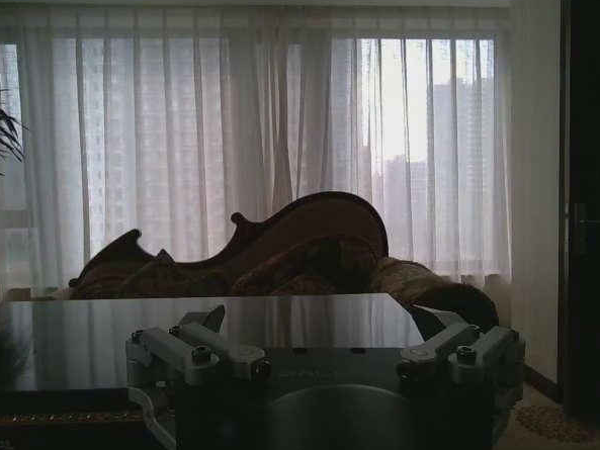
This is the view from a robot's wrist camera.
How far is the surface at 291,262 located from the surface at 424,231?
Somewhere around 1269 mm.

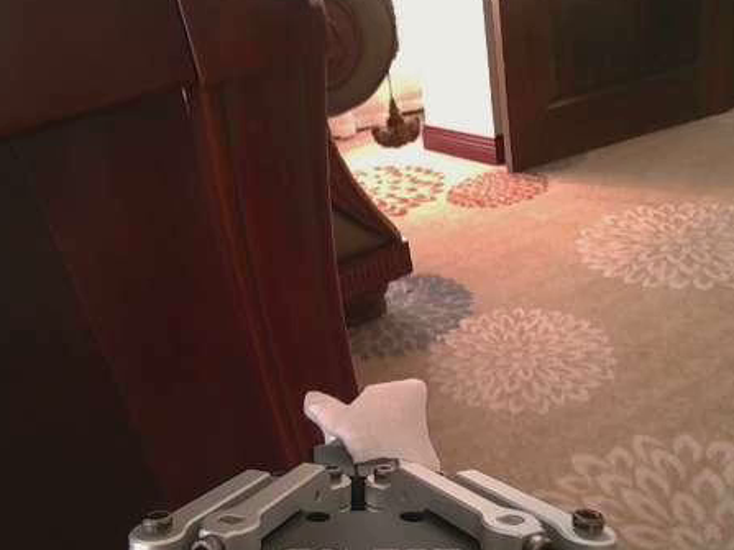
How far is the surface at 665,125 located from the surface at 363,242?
Somewhere around 1310 mm.

